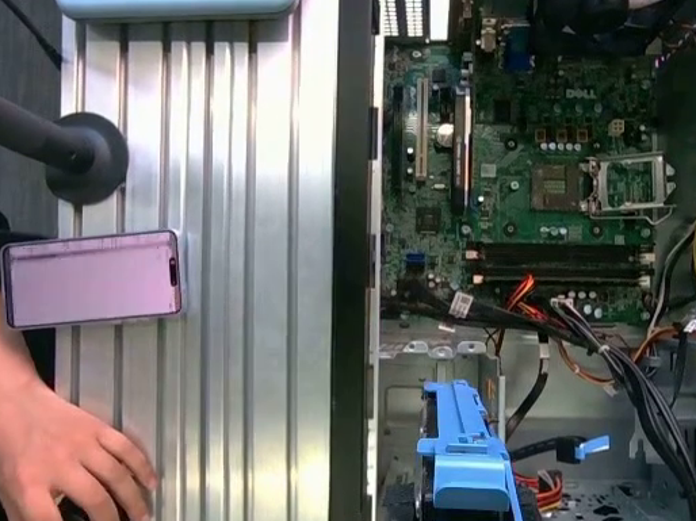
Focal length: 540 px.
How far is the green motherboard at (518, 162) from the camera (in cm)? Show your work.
Actual size ≈ 19.4 cm
Endpoints: (510, 288), (524, 70)
Size in the image = sqrt((524 - 510)^2 + (288 - 70)^2) = 218 px
Distance = focal length * actual size / size in the image = 540 * 19.4 / 218 = 48.1 cm
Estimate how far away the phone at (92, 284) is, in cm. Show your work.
Actual size ≈ 7.7 cm
Endpoints: (88, 237), (96, 321)
Size in the image = sqrt((96 - 88)^2 + (321 - 237)^2) = 84 px
Distance = focal length * actual size / size in the image = 540 * 7.7 / 84 = 49.5 cm
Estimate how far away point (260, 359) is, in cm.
48.3
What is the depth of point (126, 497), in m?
0.453
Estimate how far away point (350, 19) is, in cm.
30.8
